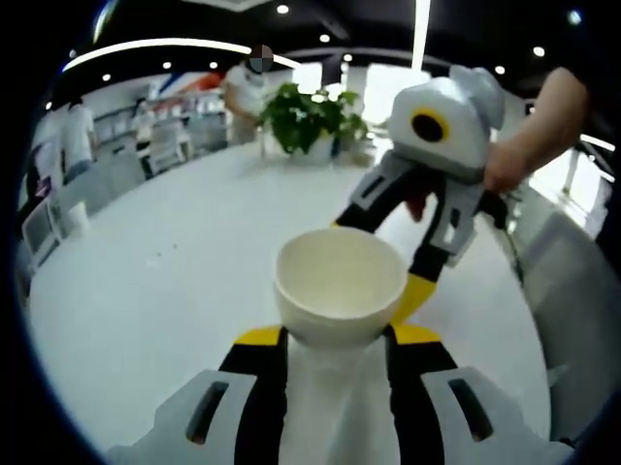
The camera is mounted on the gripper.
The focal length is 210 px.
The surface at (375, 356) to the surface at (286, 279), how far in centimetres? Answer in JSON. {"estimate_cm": 12.2}
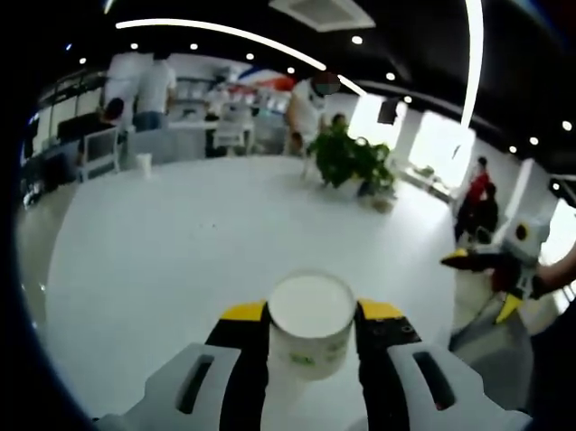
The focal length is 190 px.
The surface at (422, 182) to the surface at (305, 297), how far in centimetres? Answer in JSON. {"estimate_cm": 339.6}
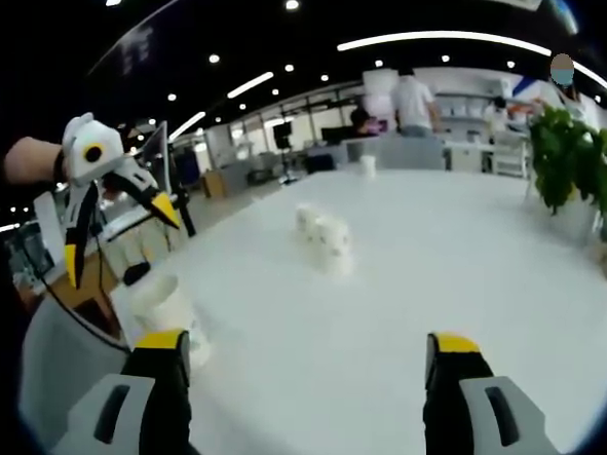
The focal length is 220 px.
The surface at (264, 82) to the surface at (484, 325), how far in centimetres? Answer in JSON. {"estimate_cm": 579.2}
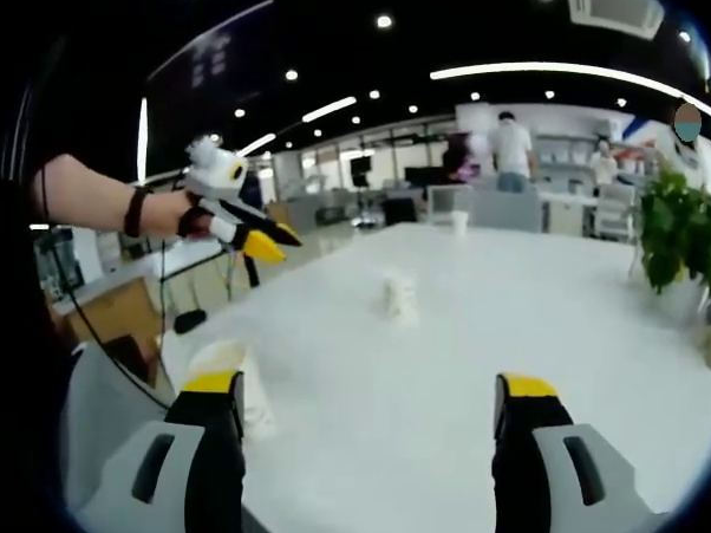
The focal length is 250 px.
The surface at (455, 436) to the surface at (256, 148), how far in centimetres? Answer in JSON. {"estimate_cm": 612.1}
